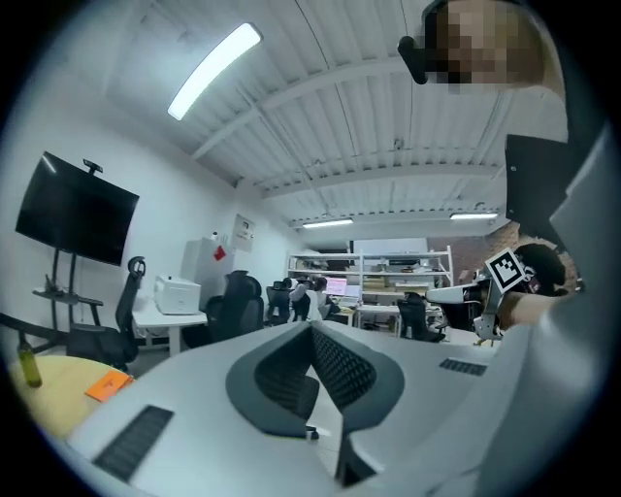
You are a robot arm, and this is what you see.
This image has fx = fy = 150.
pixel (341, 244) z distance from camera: 6029 mm
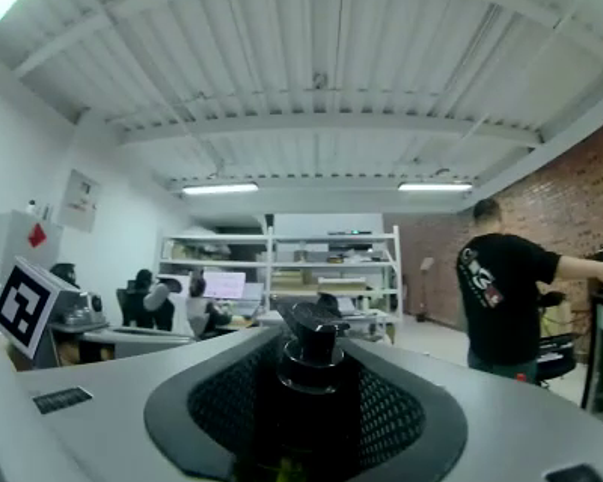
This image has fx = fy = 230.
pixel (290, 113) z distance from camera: 2927 mm
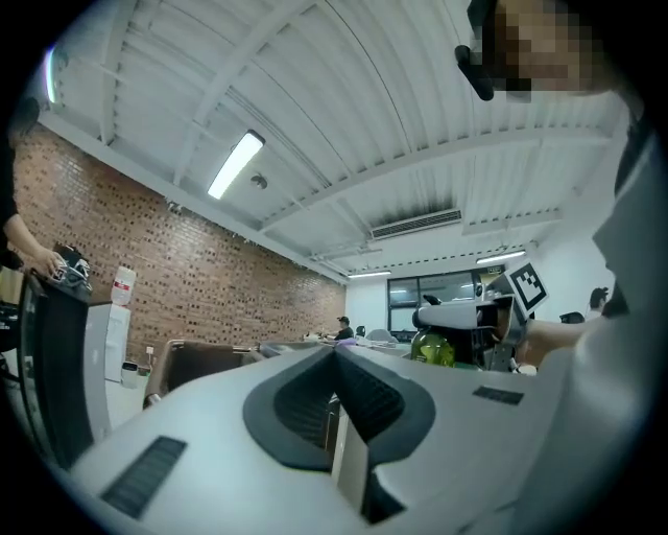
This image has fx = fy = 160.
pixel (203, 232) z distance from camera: 2584 mm
